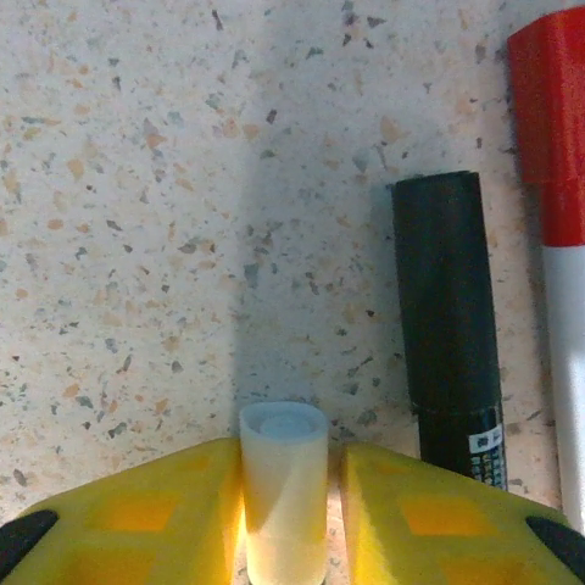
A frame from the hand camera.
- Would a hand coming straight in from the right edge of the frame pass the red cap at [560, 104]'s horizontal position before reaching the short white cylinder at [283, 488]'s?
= yes
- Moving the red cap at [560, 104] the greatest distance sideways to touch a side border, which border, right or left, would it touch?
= left
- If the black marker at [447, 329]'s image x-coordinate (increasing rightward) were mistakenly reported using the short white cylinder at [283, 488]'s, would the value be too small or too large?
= too small
